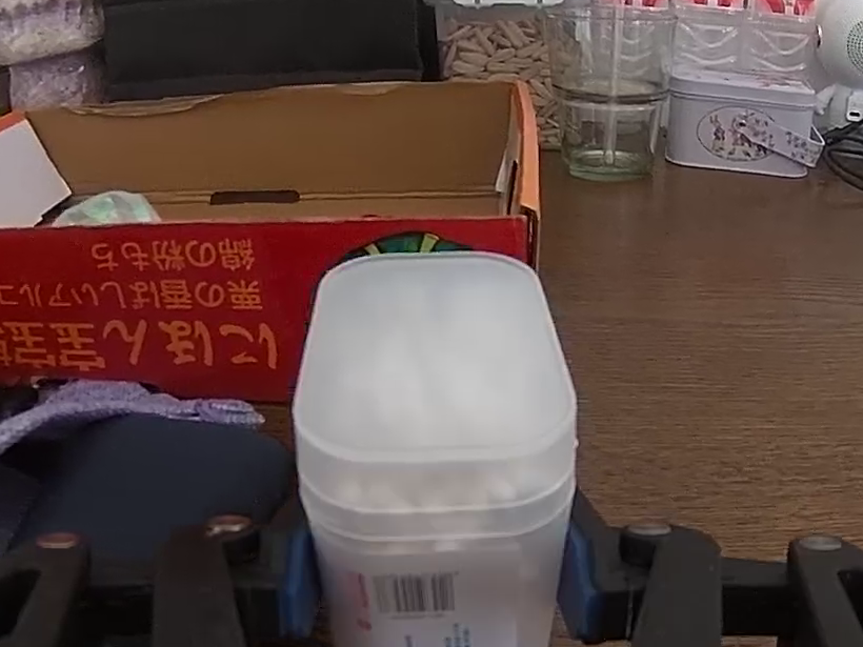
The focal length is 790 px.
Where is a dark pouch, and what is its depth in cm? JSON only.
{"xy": [144, 484], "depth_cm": 16.8}
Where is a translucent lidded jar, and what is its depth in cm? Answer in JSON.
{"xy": [436, 442], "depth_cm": 9.7}
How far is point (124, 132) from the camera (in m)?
0.460
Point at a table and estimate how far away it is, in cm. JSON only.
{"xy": [860, 389], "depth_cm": 26.8}
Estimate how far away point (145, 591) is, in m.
0.087
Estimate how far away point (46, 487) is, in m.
0.169
